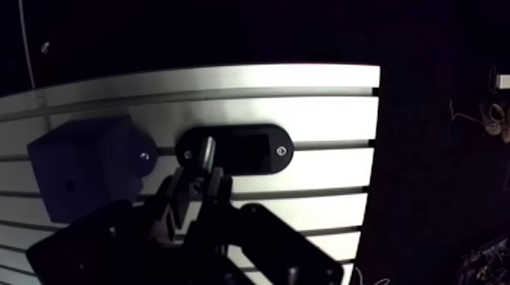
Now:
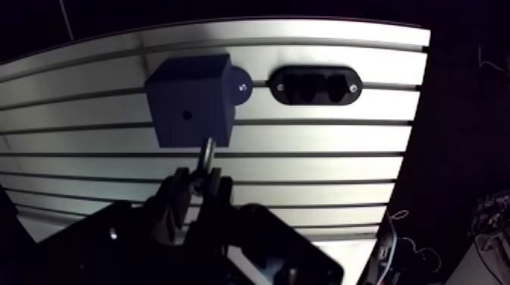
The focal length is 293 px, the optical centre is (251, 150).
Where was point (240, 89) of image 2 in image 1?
[142, 158]
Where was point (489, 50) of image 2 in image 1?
[461, 101]
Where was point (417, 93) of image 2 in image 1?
[371, 150]
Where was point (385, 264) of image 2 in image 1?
out of view
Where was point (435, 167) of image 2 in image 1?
[413, 230]
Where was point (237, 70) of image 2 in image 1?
[139, 134]
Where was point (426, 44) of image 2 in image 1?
[377, 84]
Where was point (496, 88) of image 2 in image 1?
[471, 139]
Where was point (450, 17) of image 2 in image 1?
[418, 72]
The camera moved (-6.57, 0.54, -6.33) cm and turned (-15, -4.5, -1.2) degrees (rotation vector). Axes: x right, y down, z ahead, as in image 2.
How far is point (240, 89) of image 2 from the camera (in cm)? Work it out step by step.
Same point in image 1: (142, 158)
Lens distortion: too large to triangulate
Estimated depth ≈ 31.7 cm
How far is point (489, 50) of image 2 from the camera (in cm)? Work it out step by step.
Same point in image 1: (461, 101)
Lens distortion: too large to triangulate
Estimated depth ≈ 109.4 cm
